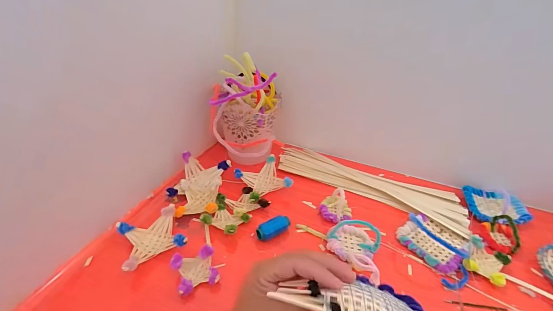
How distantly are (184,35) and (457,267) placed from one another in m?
0.614

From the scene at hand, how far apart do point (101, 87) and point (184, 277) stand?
311 millimetres

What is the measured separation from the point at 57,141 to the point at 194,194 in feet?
0.702

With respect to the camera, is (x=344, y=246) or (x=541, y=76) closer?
(x=344, y=246)

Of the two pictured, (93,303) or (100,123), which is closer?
(93,303)

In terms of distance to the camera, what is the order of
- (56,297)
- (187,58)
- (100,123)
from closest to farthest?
(56,297) < (100,123) < (187,58)

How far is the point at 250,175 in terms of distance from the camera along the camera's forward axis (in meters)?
0.560

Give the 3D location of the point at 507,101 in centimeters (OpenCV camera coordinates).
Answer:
(44.5, -10.4, 56.5)

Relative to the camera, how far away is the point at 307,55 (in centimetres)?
67.2

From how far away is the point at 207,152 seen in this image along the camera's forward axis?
0.631 m

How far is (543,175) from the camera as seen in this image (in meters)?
0.544

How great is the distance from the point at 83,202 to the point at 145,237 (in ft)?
0.325

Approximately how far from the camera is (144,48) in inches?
20.33

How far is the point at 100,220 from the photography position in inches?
17.12

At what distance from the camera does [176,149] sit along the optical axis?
22.89 inches

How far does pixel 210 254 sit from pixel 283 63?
1.476ft

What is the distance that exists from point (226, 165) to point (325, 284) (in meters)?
0.346

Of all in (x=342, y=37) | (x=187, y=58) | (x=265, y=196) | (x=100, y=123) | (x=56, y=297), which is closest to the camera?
(x=56, y=297)

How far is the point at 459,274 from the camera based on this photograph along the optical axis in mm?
422

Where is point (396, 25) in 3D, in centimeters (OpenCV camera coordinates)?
(25.2, -27.3, 61.7)

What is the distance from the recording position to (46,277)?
0.367 metres

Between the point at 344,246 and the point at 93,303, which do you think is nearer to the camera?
the point at 93,303

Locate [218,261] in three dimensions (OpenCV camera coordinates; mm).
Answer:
(-83, 152, 423)
